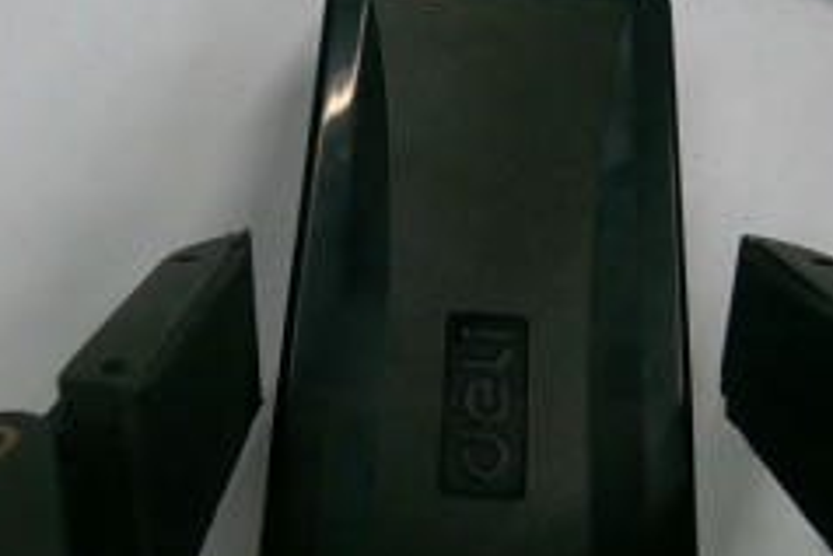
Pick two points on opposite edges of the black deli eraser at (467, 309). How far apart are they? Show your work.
True size ≈ 4.2 cm
Edge pixels: (292, 309), (680, 309)
Size in the image = 680 - 292 = 388 px
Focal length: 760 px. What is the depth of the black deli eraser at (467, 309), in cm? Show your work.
Distance = focal length × true size / size in the image = 760 × 4.2 / 388 = 8.2 cm
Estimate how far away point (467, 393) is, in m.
0.080
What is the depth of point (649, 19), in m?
0.094
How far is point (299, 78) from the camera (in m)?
0.137
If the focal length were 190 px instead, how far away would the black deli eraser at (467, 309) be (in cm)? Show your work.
Distance = focal length × true size / size in the image = 190 × 4.2 / 388 = 2.1 cm
